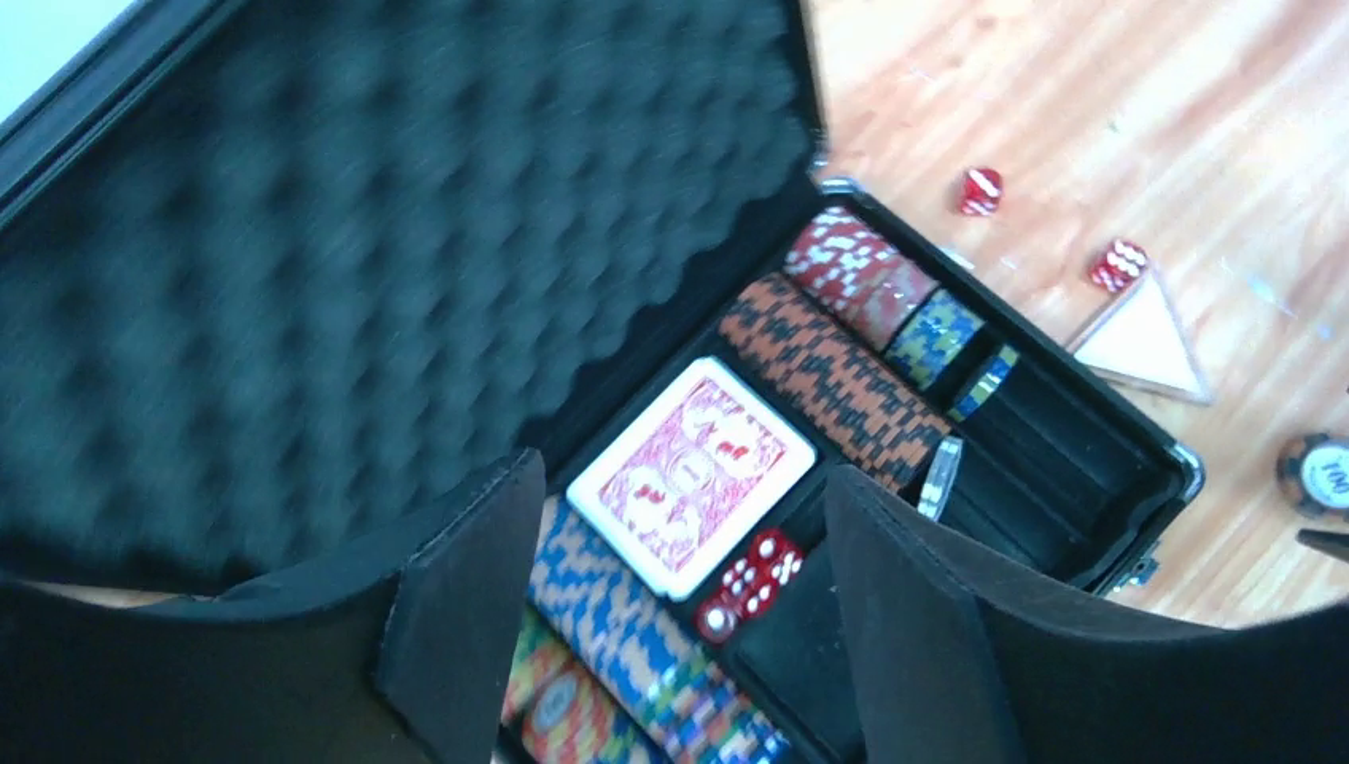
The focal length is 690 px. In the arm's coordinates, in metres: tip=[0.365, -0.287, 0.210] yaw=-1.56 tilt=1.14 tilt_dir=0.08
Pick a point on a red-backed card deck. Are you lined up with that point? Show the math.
Red-backed card deck: pixel (710, 457)
Where the gripper would land, going straight down: (741, 527)
Offset right in the picture ~ -0.015 m
Offset up in the picture ~ 0.031 m
Picture right, in the arm's axes = (cos(yaw), sin(yaw)) = (cos(-1.56), sin(-1.56)) = (0.011, -1.000)
Picture up, in the arm's axes = (-sin(yaw), cos(yaw)) = (1.000, 0.011)
Move = offset right * picture right + offset up * picture up = -0.015 * (0.011, -1.000) + 0.031 * (1.000, 0.011) = (0.031, 0.015) m
Goal = tip + move = (0.365, -0.287) + (0.031, 0.015) = (0.396, -0.272) m
Distance to move = sqrt(0.031**2 + 0.015**2) = 0.034 m
Lined up (within 0.02 m)? 0.034 >= 0.02, so no
